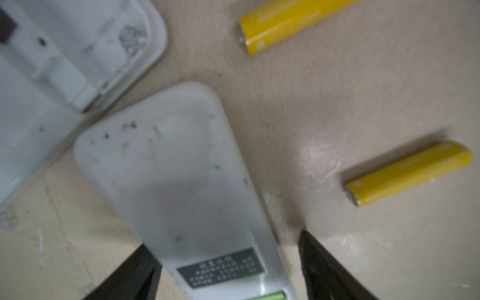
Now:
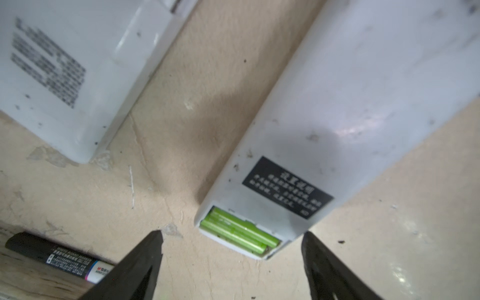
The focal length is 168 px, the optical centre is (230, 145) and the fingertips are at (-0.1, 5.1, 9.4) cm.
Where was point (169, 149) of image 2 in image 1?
[89, 213]
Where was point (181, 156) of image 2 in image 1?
[103, 221]
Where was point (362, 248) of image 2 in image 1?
out of view
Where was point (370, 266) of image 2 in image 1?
out of view
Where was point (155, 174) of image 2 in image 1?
[72, 235]
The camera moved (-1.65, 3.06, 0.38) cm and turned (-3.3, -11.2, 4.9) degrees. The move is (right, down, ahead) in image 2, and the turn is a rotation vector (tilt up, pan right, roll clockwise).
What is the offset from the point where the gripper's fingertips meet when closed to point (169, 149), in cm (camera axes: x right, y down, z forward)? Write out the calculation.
Match in image 1: (89, 213)
Lens distortion: small
Corrected for the turn = (89, 213) rotated by (3.3, 11.2, -4.9) degrees = (145, 203)
Parallax in y = 203 - 149 = 54 px
Pixels from centre = 203 - 145 = 58 px
Depth = (focal length * move down - pixels from centre * move ahead) / parallax = (168 * 3.06 - 58 * 0.38) / 54 = (514.08 - 22.04) / 54 = 492.04 / 54 = 9.1 cm
Right of the camera = (x - centre x) * depth / focal length = (169 - 230) * 9.1 / 168 = -3.3 cm
Down from the camera = (y - centre y) * depth / focal length = (149 - 145) * 9.1 / 168 = 0.2 cm
From the fingertips = (right, down, depth) - fingertips = (-3.3, 0.2, 9.1) - (-0.1, 5.1, 9.4) = (-3.2, -4.9, -0.3) cm
Would the fingertips close on that exact spot? no
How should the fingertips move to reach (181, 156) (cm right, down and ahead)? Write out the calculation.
Match in image 1: (103, 221)
Lens distortion: small
Corrected for the turn = (103, 221) rotated by (3.3, 11.2, -4.9) degrees = (156, 210)
Parallax in y = 210 - 156 = 54 px
Pixels from centre = 210 - 145 = 65 px
Depth = (focal length * move down - pixels from centre * move ahead) / parallax = (168 * 3.06 - 65 * 0.38) / 54 = (514.08 - 24.7) / 54 = 489.38 / 54 = 9.1 cm
Right of the camera = (x - centre x) * depth / focal length = (181 - 230) * 9.1 / 168 = -2.7 cm
Down from the camera = (y - centre y) * depth / focal length = (156 - 145) * 9.1 / 168 = 0.6 cm
From the fingertips = (right, down, depth) - fingertips = (-2.7, 0.6, 9.1) - (-0.1, 5.1, 9.4) = (-2.6, -4.5, -0.3) cm
Would the fingertips close on that exact spot? no
